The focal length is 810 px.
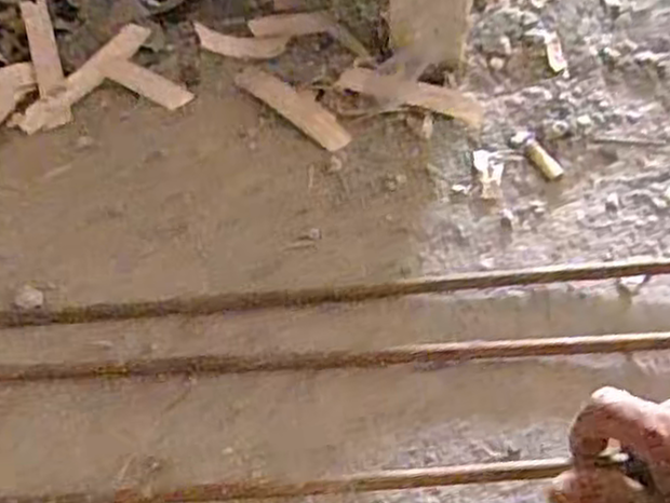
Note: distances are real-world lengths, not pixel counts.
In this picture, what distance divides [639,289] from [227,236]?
26.3 centimetres

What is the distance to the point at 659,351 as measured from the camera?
18.63 inches

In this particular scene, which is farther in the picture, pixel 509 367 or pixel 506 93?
pixel 506 93

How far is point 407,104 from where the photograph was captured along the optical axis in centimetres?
57.9

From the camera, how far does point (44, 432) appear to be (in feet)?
1.507

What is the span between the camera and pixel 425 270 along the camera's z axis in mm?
511

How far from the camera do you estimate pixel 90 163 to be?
1.866 feet

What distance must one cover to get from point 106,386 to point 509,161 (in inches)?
11.72

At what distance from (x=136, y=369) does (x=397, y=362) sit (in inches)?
6.08

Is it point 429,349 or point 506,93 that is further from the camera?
point 506,93

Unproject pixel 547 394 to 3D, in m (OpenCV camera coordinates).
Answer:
(0.124, 0.084, 0.462)

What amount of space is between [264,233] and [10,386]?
180 millimetres

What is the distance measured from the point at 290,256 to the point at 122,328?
0.113 metres

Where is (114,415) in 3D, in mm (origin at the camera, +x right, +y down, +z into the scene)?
(-127, 95, 462)

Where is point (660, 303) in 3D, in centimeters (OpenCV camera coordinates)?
(20.1, 3.3, 49.2)

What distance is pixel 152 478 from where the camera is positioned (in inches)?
17.32

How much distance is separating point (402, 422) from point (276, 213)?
16.6 cm

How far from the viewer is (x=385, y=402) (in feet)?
1.532

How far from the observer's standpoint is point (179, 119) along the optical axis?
1.921 feet

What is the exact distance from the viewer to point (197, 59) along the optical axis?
61.1 centimetres
